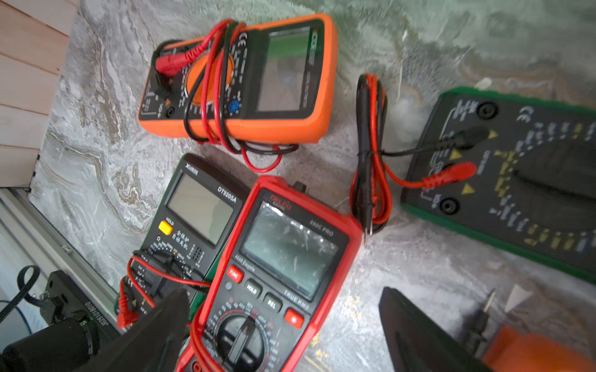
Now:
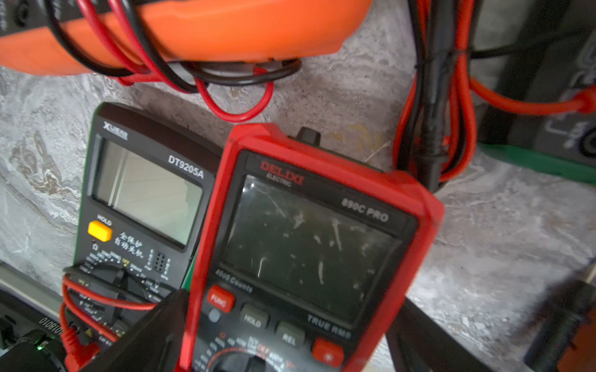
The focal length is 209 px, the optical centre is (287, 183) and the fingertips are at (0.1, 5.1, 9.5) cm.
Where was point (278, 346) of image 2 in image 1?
[264, 310]
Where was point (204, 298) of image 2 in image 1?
[224, 273]
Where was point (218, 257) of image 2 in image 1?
[238, 248]
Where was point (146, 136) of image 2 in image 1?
[208, 174]
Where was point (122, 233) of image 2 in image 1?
[178, 231]
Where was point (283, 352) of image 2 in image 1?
[266, 315]
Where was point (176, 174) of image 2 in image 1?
[220, 198]
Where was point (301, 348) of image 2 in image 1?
[278, 313]
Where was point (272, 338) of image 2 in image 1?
[261, 304]
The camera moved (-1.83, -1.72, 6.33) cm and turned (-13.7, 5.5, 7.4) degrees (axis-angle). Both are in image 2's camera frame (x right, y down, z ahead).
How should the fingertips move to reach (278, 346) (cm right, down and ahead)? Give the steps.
Same point in image 1: (264, 310)
Lens distortion: small
Corrected for the turn = (264, 310) rotated by (13.7, -5.5, -7.4) degrees = (259, 253)
Disparity in y = 253 - 346 = -93 px
Pixels from centre = 253 - 183 = 70 px
Depth = (focal length * move down - pixels from centre * move ahead) / disparity = (209 * (-1.72) - 70 * 6.33) / (-93) = (-359.48 - 443.1) / (-93) = -802.58 / (-93) = 8.6 cm
Right of the camera ~ -0.4 cm
Down from the camera ~ 6.3 cm
From the fingertips = (right, down, depth) - fingertips = (-0.4, 6.3, 8.6) - (0.1, 5.1, 9.5) = (-0.5, 1.2, -0.9) cm
Between the fingers? yes
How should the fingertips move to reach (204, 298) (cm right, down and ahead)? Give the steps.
Same point in image 1: (224, 273)
Lens distortion: small
Corrected for the turn = (224, 273) rotated by (13.7, -5.5, -7.4) degrees = (216, 228)
Disparity in y = 228 - 298 = -70 px
Pixels from centre = 228 - 183 = 45 px
Depth = (focal length * move down - pixels from centre * move ahead) / disparity = (209 * (-1.72) - 45 * 6.33) / (-70) = (-359.48 - 284.85) / (-70) = -644.33 / (-70) = 9.2 cm
Right of the camera ~ -3.6 cm
Down from the camera ~ 4.7 cm
From the fingertips = (right, down, depth) - fingertips = (-3.6, 4.7, 9.2) - (0.1, 5.1, 9.5) = (-3.7, -0.4, -0.3) cm
Between the fingers? maybe
